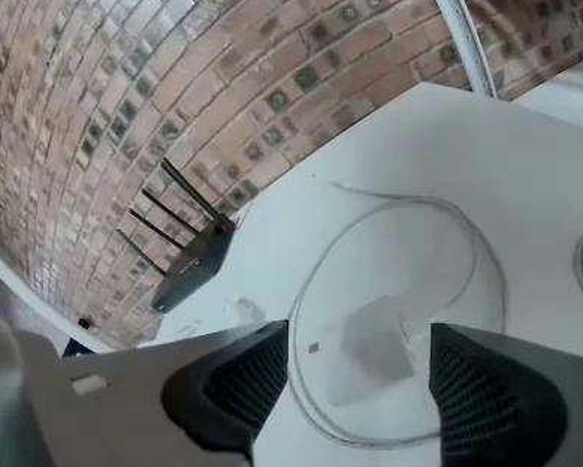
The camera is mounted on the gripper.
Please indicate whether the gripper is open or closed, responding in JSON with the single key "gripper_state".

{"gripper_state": "open"}

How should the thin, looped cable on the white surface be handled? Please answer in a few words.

Gently, without kinking or pulling it.

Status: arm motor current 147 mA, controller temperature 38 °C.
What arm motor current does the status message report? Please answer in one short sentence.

The reported arm motor current is 147 mA.

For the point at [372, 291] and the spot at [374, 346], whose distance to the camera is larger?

the point at [372, 291]

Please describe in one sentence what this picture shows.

The picture shows a gripper's two dark, ridged fingers over a white surface holding a pale, boxy object with a looped cable, with a black router with several antennas near a brick-patterned wall.

